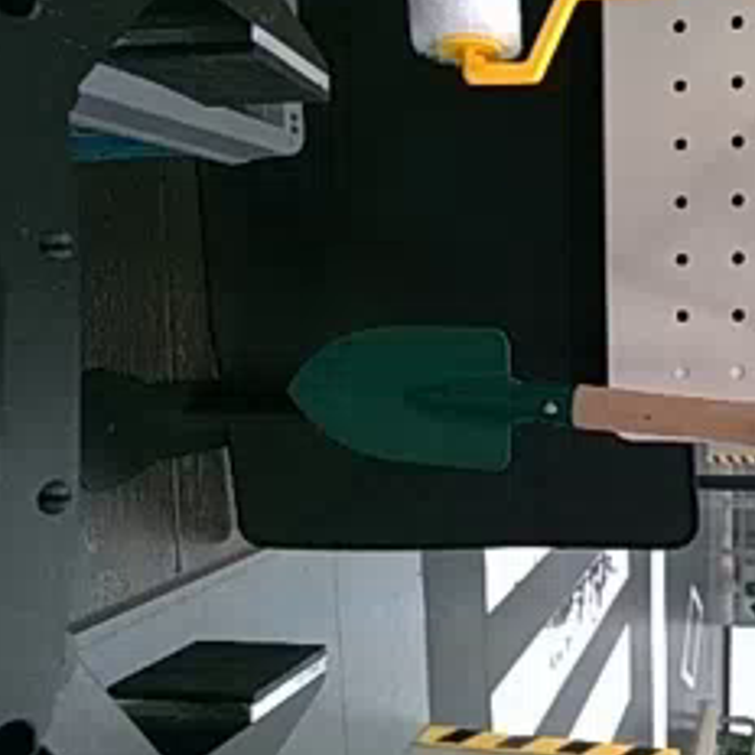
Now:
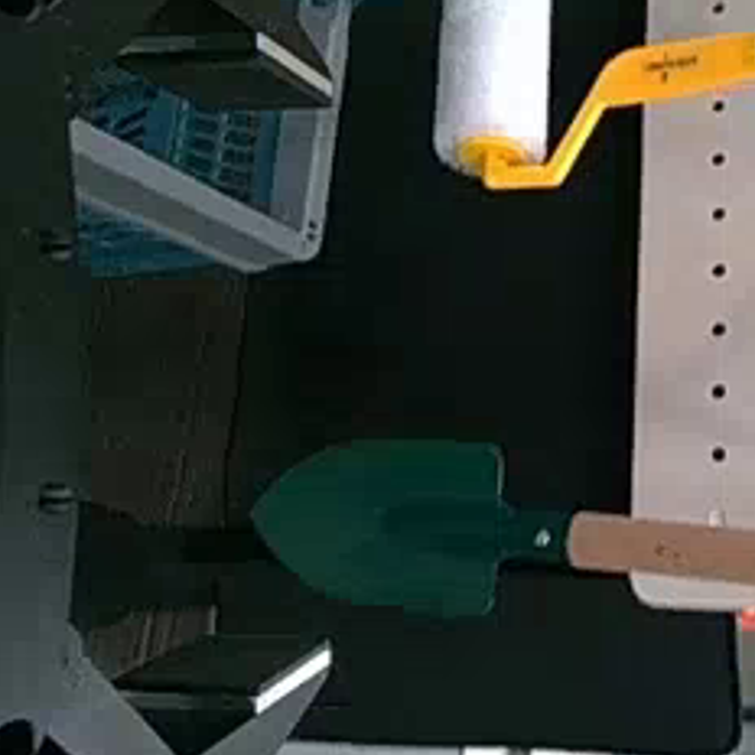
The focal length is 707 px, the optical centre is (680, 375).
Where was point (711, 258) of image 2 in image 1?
[673, 132]
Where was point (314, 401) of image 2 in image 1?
[289, 260]
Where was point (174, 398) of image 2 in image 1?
[148, 262]
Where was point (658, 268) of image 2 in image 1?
[623, 139]
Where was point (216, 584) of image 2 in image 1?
[225, 428]
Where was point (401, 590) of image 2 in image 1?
[431, 449]
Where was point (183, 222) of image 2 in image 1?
[180, 133]
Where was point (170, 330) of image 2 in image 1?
[129, 193]
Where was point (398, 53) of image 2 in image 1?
out of view
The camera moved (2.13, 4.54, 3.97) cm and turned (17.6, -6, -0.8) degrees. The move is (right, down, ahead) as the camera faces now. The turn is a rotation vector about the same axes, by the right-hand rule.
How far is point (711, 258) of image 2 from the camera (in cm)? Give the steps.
In image 1: (673, 132)
Lens distortion: small
Corrected for the turn = (673, 132) rotated by (-17.6, 6, 0.8) degrees = (748, 358)
Shift in y = 358 − 258 = 100 px
Pixels from centre = 358 − 375 = -17 px
Depth = (focal length × move down − pixels from centre × move ahead) / shift = (707 × 4.54 − (-17) × 3.97) / 100 = (3209.78 − (-67.49)) / 100 = 3277.27 / 100 = 32.8 cm
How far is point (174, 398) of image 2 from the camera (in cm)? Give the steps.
In image 1: (148, 262)
Lens distortion: small
Corrected for the turn = (148, 262) rotated by (-17.6, 6, 0.8) degrees = (257, 475)
Shift in x = 257 − 174 = 83 px
Pixels from centre = 257 − 680 = -423 px
Depth = (focal length × move right − pixels from centre × move ahead) / shift = (707 × 2.13 − (-423) × 3.97) / 83 = (1505.91 − (-1679.31)) / 83 = 3185.22 / 83 = 38.4 cm
